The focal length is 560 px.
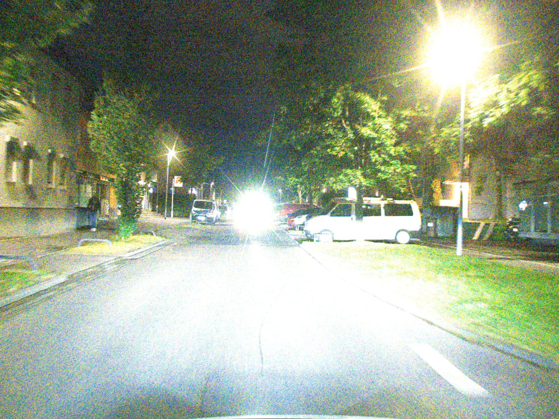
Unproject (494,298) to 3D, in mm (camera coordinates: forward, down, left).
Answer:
(9101, 1354, -3451)

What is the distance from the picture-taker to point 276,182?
218ft

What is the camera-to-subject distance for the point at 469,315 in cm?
804

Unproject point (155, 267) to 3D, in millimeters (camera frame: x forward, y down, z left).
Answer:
(13959, 1377, 3081)

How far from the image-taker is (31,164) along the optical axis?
21555mm

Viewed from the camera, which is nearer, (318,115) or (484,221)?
(318,115)

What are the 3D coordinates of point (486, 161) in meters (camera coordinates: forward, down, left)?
(38.95, -3.14, -14.25)

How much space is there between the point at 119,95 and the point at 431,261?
12191 millimetres

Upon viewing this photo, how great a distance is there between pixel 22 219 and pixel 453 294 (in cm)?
1657

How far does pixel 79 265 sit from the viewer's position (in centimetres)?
1363

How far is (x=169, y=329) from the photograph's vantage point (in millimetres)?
7063

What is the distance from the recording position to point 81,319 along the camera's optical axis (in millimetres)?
7516

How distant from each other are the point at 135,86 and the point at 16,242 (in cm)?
676

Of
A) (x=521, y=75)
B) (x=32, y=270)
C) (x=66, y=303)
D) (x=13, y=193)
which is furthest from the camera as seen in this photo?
(x=13, y=193)

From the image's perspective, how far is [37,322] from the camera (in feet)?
24.2

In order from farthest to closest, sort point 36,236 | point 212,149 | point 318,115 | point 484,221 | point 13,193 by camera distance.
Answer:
point 212,149 → point 484,221 → point 318,115 → point 36,236 → point 13,193

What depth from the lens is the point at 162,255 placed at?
17.7 m

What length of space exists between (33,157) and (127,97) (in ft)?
15.4

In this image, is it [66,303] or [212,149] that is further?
[212,149]

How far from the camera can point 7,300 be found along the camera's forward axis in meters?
8.59

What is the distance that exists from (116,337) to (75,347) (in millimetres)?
566

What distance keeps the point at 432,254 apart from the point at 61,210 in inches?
633

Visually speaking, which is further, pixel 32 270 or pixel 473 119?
pixel 473 119
